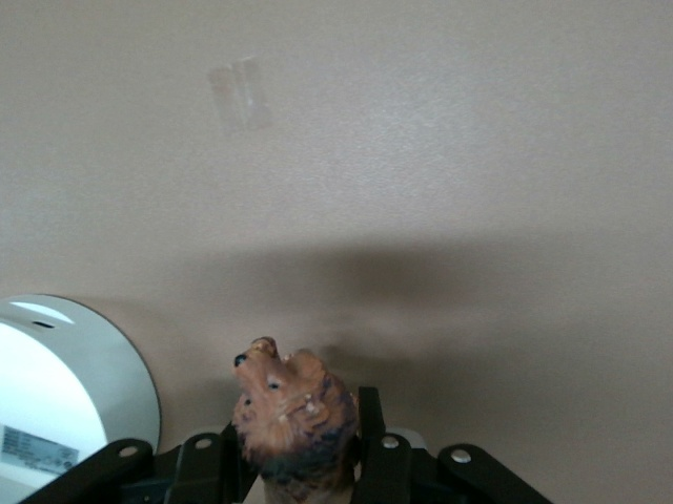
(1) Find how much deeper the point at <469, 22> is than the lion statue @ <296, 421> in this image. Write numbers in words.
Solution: Six centimetres
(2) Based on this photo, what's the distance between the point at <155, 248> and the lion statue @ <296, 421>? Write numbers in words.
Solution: Twelve centimetres
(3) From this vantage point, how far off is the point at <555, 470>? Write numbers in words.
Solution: Eighteen centimetres
